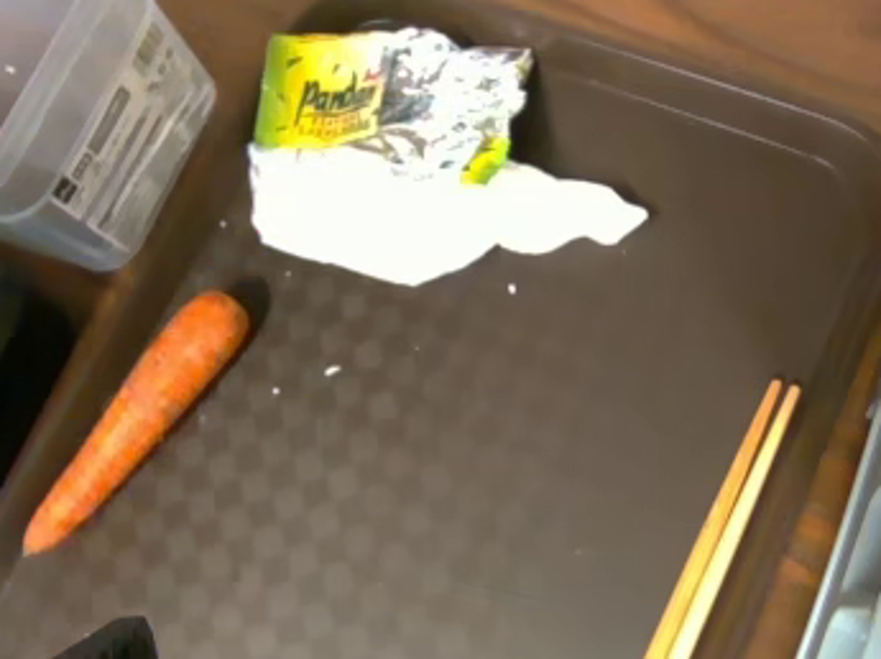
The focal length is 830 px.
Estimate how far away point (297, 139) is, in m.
0.382
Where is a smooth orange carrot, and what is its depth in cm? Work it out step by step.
Location: (197, 340)
Endpoints: (24, 548), (234, 300)
Size in the image = sqrt((234 - 24)^2 + (548 - 300)^2) = 325 px
Real size: about 13.7 cm
Depth = focal length * real size / size in the image = 830 * 13.7 / 325 = 35.0 cm
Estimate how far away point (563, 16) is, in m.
0.395
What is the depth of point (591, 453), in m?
0.331
